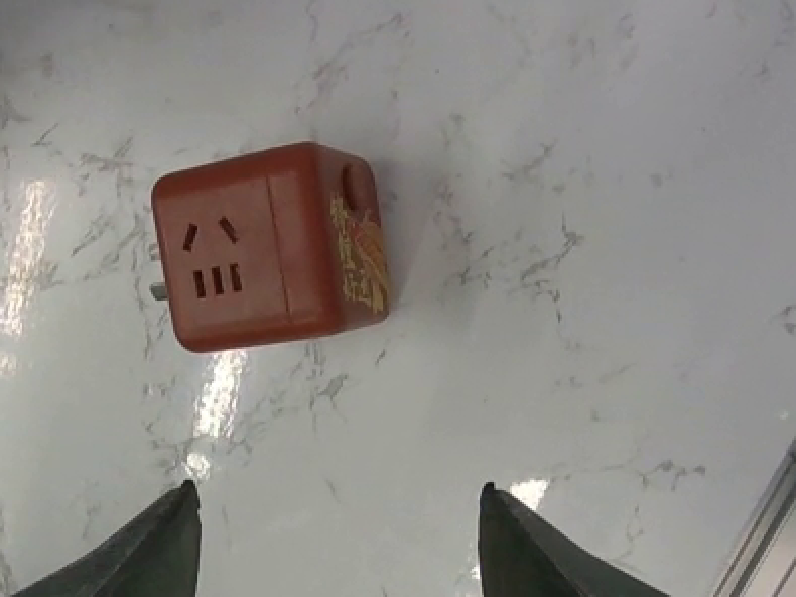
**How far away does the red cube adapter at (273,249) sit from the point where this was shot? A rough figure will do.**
Roughly 23 centimetres

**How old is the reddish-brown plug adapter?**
The photo can't show how old the adapter is.

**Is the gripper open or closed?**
It is open.

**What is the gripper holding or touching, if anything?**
The gripper doesn't appear to be holding anything.

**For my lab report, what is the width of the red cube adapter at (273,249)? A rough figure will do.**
Roughly 7 centimetres

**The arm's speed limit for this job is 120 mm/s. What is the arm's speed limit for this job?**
120 mm/s

